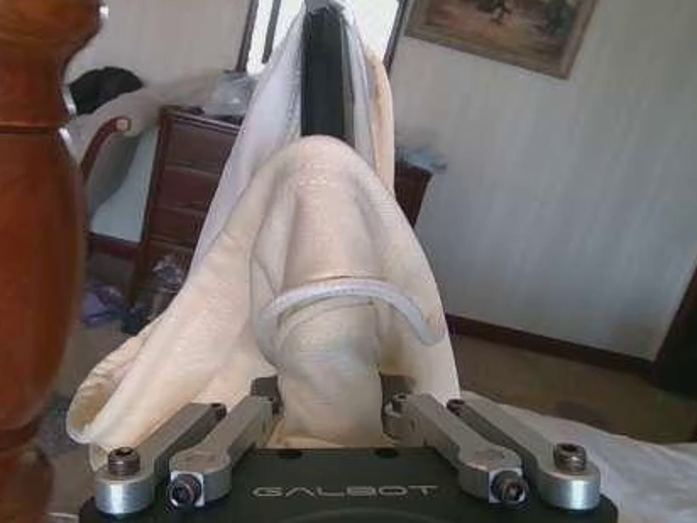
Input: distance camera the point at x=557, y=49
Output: 3195 mm.
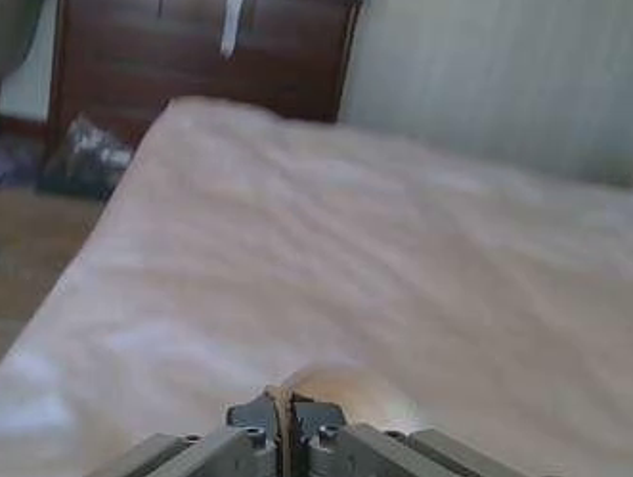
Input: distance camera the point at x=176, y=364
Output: 579 mm.
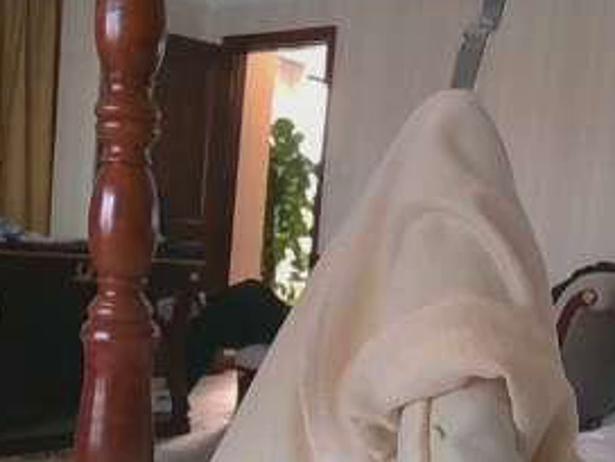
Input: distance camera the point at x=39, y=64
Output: 5721 mm.
